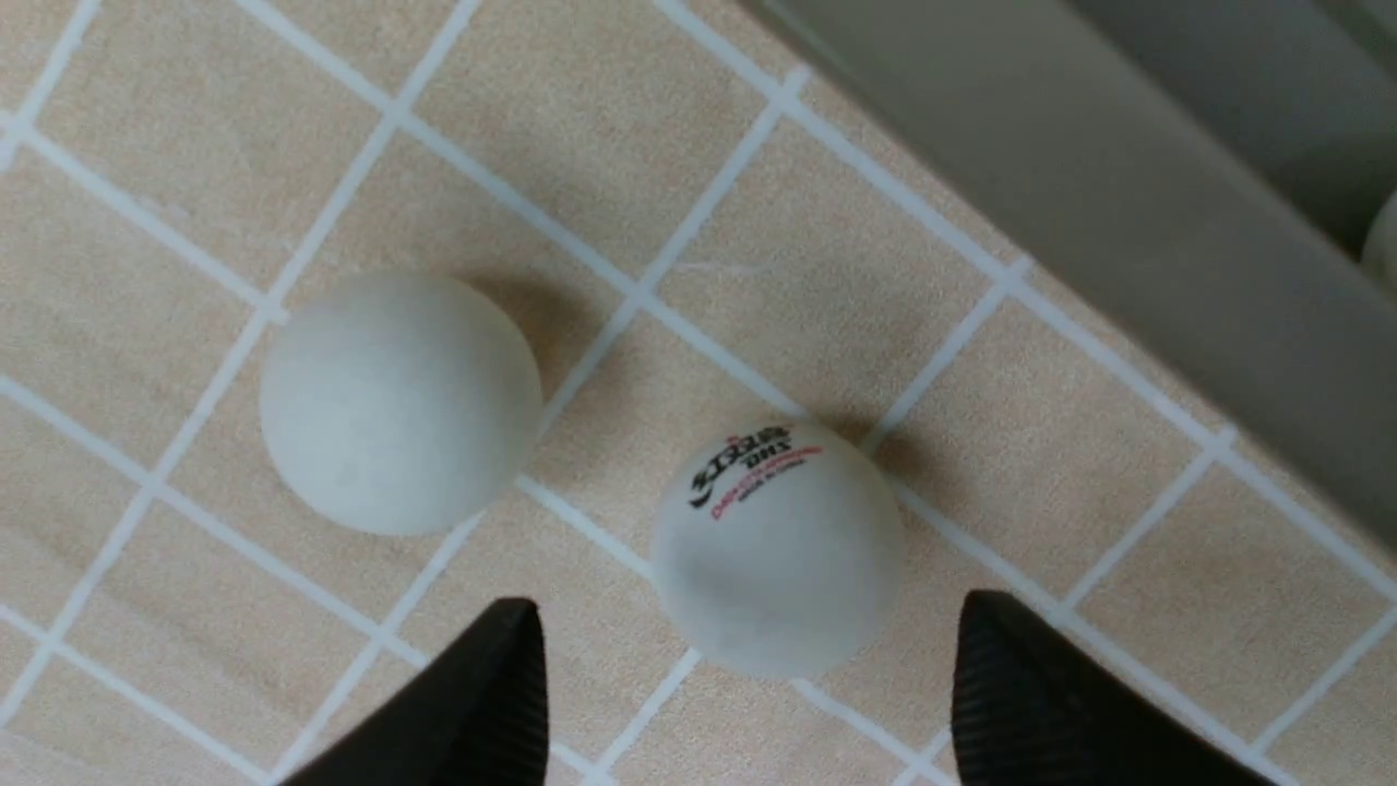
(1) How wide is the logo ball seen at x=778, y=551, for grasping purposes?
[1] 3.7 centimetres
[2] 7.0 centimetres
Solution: [1]
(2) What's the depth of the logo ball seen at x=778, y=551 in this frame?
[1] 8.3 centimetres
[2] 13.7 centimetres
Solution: [2]
